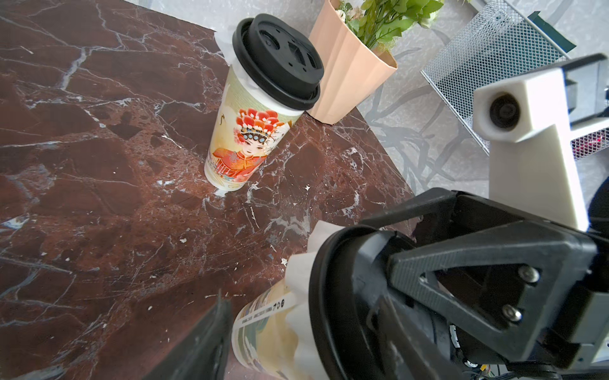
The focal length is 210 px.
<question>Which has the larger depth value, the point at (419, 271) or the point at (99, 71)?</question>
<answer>the point at (99, 71)</answer>
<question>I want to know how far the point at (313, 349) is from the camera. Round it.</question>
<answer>10 cm</answer>
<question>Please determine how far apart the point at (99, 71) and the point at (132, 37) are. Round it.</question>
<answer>10 cm</answer>
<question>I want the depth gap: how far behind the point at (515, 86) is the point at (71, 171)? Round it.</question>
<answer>9 cm</answer>
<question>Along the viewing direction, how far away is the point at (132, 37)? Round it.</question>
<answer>34 cm</answer>
